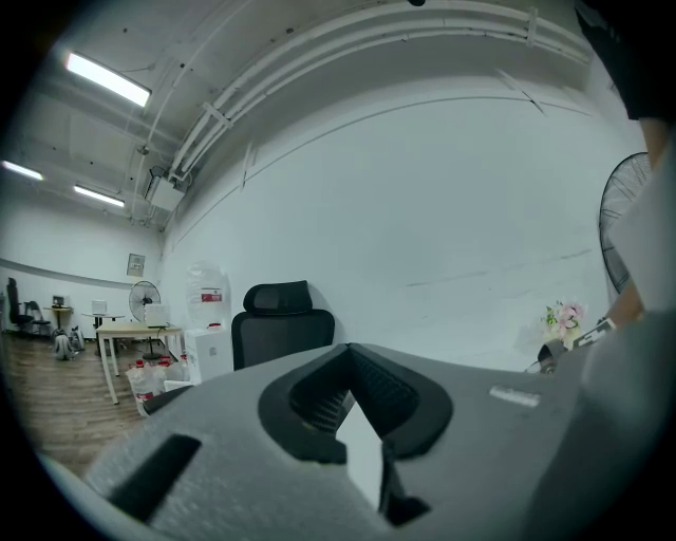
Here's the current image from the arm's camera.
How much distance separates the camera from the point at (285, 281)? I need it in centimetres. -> 85.5 cm
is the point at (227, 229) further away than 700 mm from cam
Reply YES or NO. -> YES
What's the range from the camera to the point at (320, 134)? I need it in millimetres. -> 930 mm
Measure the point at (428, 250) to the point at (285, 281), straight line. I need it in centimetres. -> 72.2 cm
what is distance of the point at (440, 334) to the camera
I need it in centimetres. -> 52.6 cm
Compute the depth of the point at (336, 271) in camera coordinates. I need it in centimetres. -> 74.0 cm
